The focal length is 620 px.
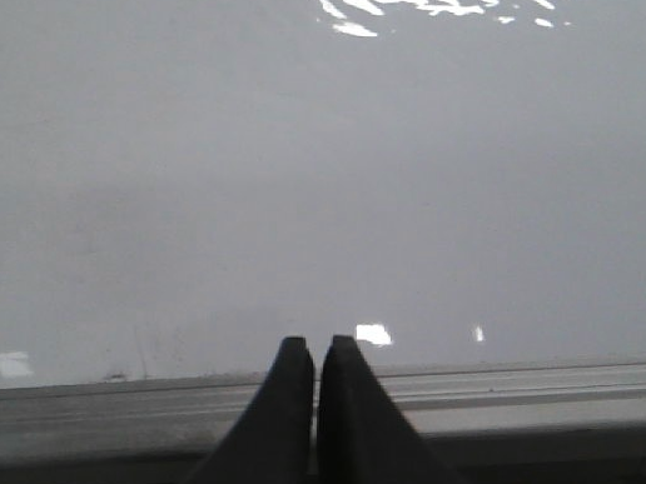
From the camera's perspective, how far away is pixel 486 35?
0.180 m

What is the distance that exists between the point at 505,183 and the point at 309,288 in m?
0.063

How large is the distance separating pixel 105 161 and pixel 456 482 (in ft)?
0.457

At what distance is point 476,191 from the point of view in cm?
17.5

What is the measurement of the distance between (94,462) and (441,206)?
11.3cm

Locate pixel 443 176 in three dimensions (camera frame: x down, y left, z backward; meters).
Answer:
(-0.019, -0.034, -0.175)

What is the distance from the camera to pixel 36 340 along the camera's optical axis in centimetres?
17.5

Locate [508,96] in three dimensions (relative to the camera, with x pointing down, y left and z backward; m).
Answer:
(-0.042, -0.053, -0.176)

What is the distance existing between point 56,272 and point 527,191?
13.5 cm

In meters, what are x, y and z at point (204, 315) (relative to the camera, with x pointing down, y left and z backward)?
(0.021, 0.033, -0.175)

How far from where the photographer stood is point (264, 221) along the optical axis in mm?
175

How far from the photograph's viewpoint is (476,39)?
179mm

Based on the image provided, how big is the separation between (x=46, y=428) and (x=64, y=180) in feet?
0.220

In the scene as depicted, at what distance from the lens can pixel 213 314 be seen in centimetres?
17.5

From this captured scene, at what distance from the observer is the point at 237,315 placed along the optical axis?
17.5 centimetres

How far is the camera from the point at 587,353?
17.3cm

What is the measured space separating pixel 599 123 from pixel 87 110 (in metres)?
0.147

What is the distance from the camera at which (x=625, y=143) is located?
175 millimetres
